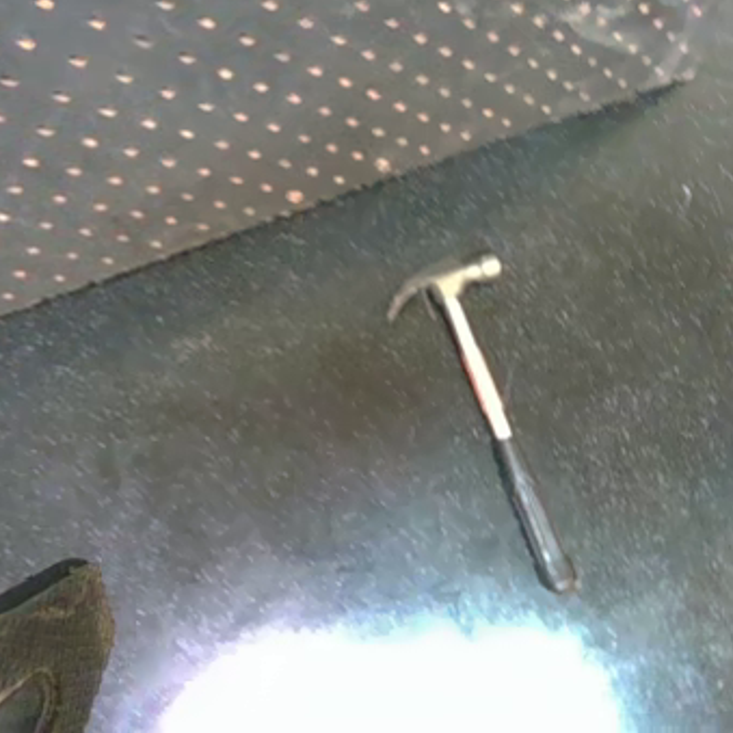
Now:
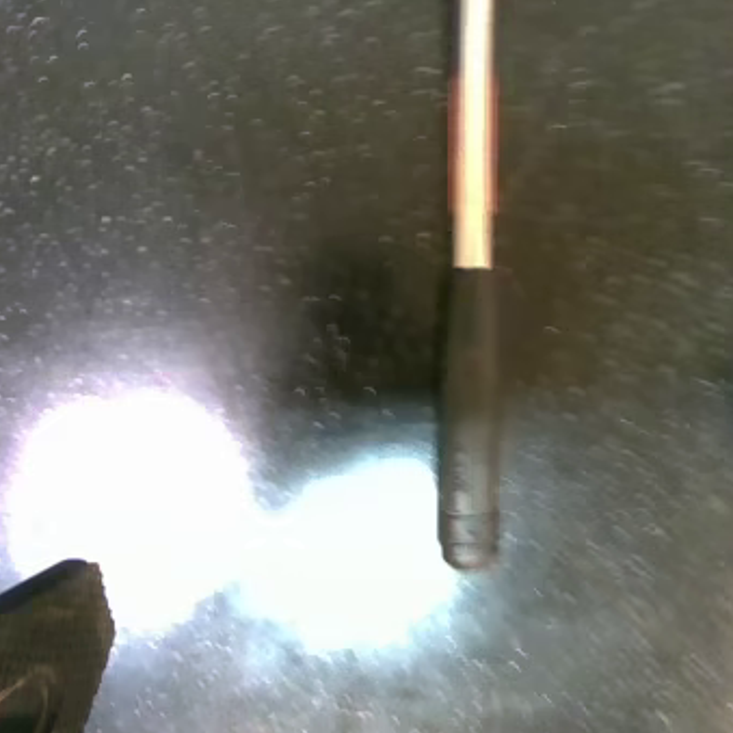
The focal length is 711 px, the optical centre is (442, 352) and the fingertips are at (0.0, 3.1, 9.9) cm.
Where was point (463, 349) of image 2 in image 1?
[515, 477]
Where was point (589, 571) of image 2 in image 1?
[629, 573]
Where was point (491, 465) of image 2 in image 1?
[554, 529]
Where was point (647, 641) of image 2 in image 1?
[684, 604]
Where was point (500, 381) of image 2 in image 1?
[540, 486]
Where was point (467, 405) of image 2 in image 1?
[528, 503]
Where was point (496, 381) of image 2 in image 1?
[538, 486]
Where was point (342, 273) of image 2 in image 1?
[442, 464]
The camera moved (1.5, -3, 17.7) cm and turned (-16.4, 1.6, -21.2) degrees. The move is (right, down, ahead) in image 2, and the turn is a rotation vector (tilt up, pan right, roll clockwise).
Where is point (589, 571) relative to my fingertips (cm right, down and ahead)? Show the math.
In image 1: (629, 573)
Lens distortion: small
With the camera's turn undone = (629, 573) rotated by (16.4, -1.6, 21.2) degrees = (548, 412)
Disparity in y = 412 − 571 = -159 px
Pixels from centre = 412 − 352 = 60 px
Depth = (focal length × move down − pixels from centre × move ahead) / disparity = (711 × (-3) − 60 × 17.7) / (-159) = (-2133 − 1062) / (-159) = -3195 / (-159) = 20.1 cm
Right of the camera = (x − centre x) × depth / focal length = (589 − 442) × 20.1 / 711 = 4.2 cm
Down from the camera = (y − centre y) × depth / focal length = (571 − 352) × 20.1 / 711 = 6.2 cm
Offset = (right, down, depth) − fingertips = (4.2, 6.2, 20.1) − (0.0, 3.1, 9.9) = (4.2, 3.1, 10.2) cm
Would closing now pinch that exact spot? no
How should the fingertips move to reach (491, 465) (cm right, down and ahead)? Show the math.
In image 1: (554, 529)
Lens distortion: small
With the camera's turn undone = (554, 529) rotated by (16.4, -1.6, 21.2) degrees = (498, 350)
Disparity in y = 350 − 465 = -115 px
Pixels from centre = 350 − 352 = -2 px
Depth = (focal length × move down − pixels from centre × move ahead) / disparity = (711 × (-3) − (-2) × 17.7) / (-115) = (-2133 − (-35.4)) / (-115) = -2097.6 / (-115) = 18.2 cm
Right of the camera = (x − centre x) × depth / focal length = (491 − 442) × 18.2 / 711 = 1.3 cm
Down from the camera = (y − centre y) × depth / focal length = (465 − 352) × 18.2 / 711 = 2.9 cm
Offset = (right, down, depth) − fingertips = (1.3, 2.9, 18.2) − (0.0, 3.1, 9.9) = (1.3, -0.2, 8.3) cm
Would closing now pinch that exact spot? no
